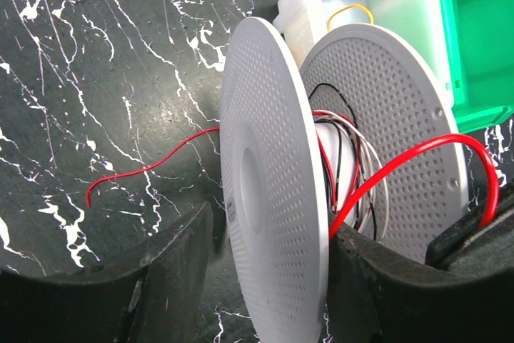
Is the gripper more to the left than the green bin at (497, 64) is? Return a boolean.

true

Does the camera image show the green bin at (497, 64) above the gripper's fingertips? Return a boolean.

True.

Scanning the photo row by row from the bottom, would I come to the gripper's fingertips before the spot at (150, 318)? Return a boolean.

False.

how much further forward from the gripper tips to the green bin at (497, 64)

Ignoring sideways offset, the green bin at (497, 64) is ahead of the fingertips along the tool axis by 22.1 centimetres.

